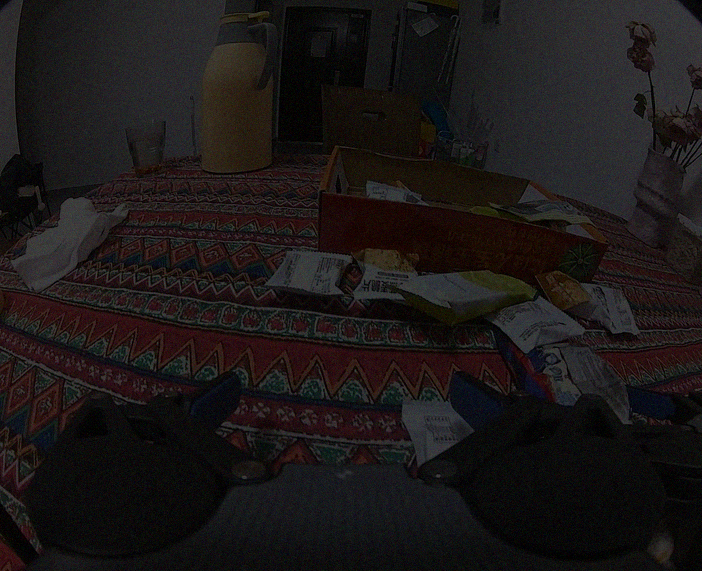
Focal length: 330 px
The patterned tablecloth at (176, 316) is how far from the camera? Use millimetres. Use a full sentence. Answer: The range from the camera to the patterned tablecloth at (176, 316) is 232 millimeters.
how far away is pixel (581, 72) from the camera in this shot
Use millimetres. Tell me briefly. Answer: The range from the camera to pixel (581, 72) is 855 millimeters.
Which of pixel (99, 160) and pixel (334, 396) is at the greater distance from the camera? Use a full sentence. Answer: Between pixel (99, 160) and pixel (334, 396), the more distant from the lens is pixel (99, 160).
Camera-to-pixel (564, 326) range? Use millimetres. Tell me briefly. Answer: Pixel (564, 326) is at a depth of 227 millimeters.
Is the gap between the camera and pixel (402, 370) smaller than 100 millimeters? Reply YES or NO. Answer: NO
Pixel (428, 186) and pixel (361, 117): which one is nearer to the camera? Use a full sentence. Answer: In this photo, of pixel (428, 186) and pixel (361, 117), the one closer to the camera is pixel (428, 186).
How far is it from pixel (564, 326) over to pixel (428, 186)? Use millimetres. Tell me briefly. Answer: The Euclidean distance from pixel (564, 326) to pixel (428, 186) measures 329 millimeters.
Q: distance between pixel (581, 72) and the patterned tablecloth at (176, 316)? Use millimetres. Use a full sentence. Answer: The segment joining pixel (581, 72) and the patterned tablecloth at (176, 316) has a length of 1581 millimeters.
